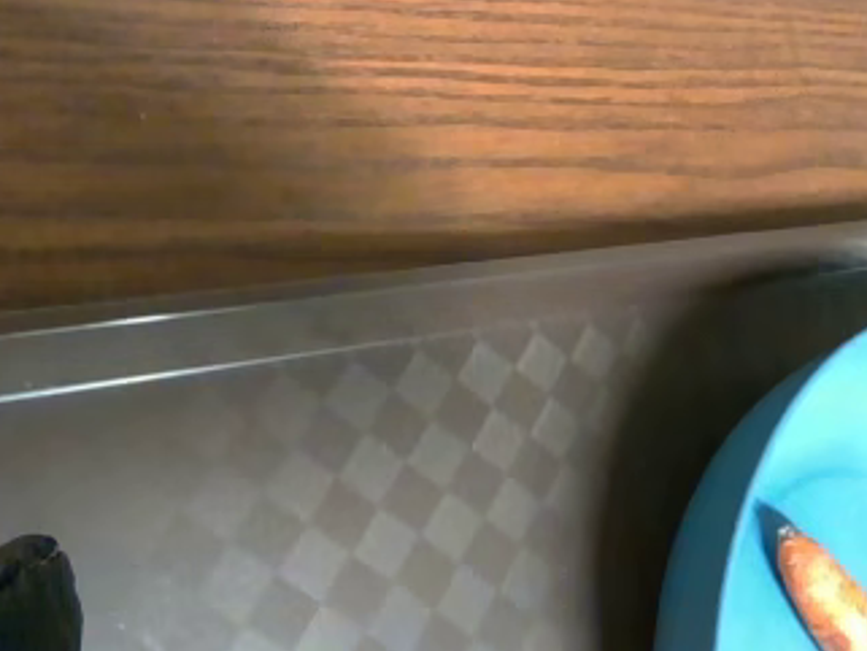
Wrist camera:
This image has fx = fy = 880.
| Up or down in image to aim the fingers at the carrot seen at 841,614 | Down |
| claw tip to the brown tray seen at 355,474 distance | 11.6cm |
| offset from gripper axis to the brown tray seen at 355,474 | Left: 2.9cm; down: 6.1cm |
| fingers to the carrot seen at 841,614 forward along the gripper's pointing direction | 10.6cm |
